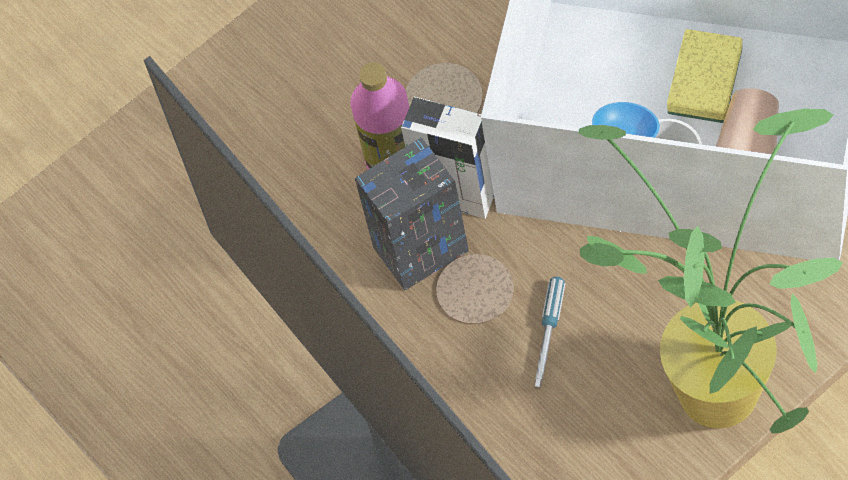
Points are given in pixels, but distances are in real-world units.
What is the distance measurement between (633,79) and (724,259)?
10.38 inches

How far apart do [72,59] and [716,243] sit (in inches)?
63.37

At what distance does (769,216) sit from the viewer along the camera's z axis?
9.139ft

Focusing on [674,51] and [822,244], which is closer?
[822,244]

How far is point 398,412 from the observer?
2.448m

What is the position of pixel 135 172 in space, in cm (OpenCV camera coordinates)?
(-34.7, -8.1, 300.5)

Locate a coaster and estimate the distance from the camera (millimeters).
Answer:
(475,289), 2878 millimeters

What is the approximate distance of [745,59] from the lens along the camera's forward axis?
298.4 cm

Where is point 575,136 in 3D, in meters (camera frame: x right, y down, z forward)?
(0.165, -0.113, 2.723)

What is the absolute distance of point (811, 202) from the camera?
2736 millimetres

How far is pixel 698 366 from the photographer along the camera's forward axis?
2685mm

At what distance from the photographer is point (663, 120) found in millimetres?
2857

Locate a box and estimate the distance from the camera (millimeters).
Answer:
(412, 213), 2759 millimeters

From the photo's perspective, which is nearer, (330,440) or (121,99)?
(330,440)

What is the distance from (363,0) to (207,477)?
649 mm

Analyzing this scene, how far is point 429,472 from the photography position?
2509 millimetres

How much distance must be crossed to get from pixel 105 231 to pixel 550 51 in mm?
576

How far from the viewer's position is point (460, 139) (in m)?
2.778

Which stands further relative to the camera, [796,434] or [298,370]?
[796,434]
